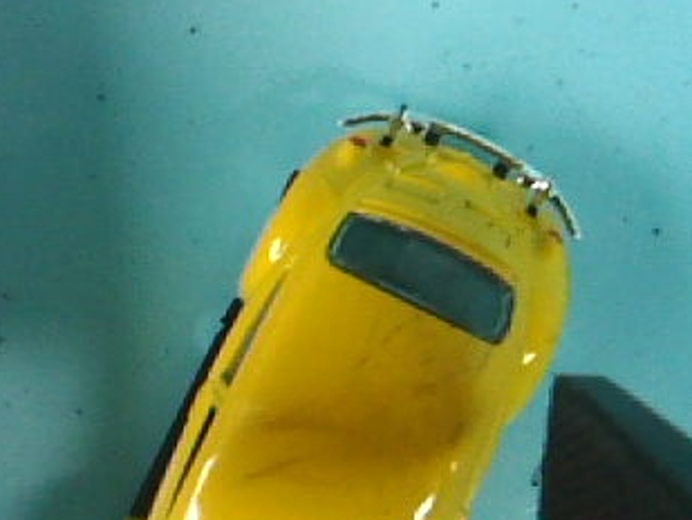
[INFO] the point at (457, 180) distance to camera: 0.16 m
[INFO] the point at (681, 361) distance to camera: 0.19 m
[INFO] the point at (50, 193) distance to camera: 0.18 m
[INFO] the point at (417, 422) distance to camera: 0.15 m
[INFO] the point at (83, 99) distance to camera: 0.18 m
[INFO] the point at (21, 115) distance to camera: 0.18 m
